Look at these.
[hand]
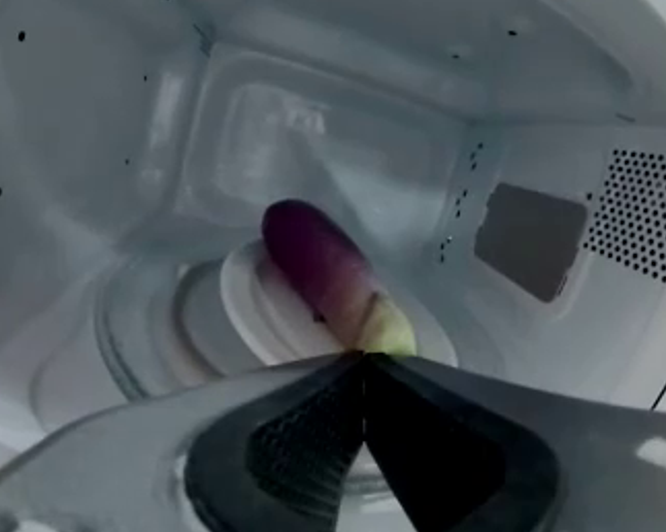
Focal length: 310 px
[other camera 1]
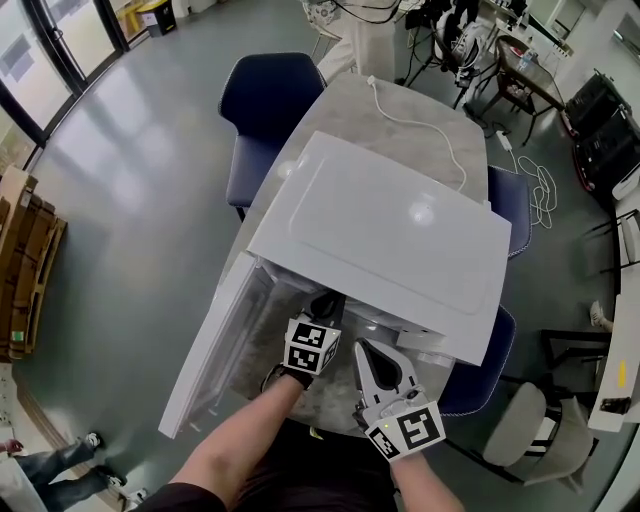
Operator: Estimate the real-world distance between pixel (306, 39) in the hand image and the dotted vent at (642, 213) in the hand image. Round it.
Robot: 27 cm
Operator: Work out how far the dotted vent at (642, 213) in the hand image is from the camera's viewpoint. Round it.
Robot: 12 cm
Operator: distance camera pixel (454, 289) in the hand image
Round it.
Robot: 29 cm
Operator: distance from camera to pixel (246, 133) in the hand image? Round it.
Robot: 29 cm
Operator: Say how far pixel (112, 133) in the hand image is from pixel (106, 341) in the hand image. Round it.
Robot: 14 cm
